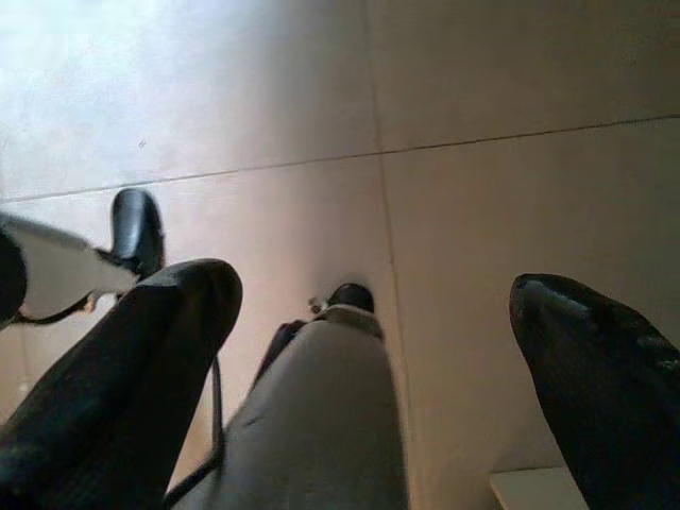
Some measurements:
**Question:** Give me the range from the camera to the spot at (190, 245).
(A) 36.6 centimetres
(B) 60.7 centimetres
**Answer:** (B)

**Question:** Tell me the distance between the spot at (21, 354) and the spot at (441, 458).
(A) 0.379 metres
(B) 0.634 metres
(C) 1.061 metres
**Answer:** (B)

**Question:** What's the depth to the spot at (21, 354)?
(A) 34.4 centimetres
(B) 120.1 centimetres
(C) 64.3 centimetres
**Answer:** (C)

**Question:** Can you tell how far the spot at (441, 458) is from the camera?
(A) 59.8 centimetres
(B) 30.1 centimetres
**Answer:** (A)

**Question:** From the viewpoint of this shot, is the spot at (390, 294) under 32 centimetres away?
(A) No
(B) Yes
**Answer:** (A)

